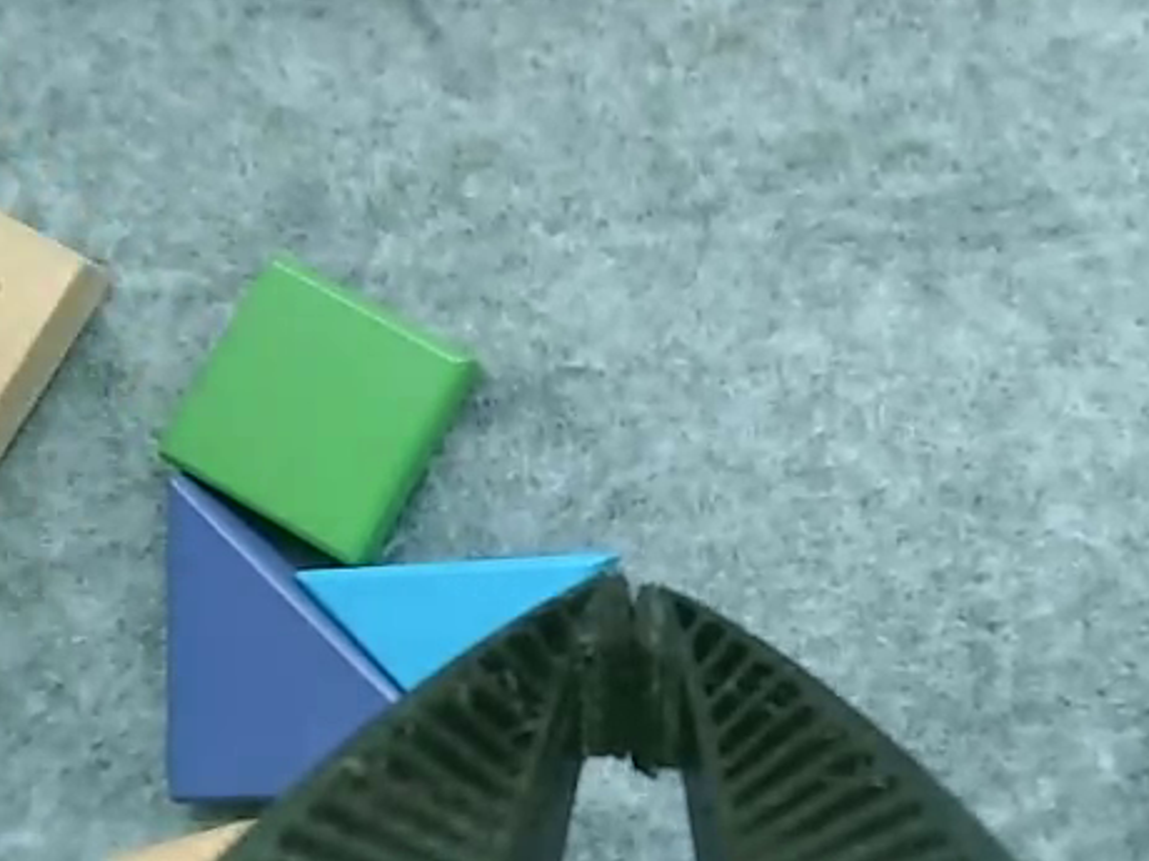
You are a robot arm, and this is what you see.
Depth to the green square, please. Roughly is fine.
approx. 17 centimetres
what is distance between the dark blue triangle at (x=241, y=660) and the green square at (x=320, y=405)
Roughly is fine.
approx. 4 centimetres
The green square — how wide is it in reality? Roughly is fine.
approx. 4 centimetres
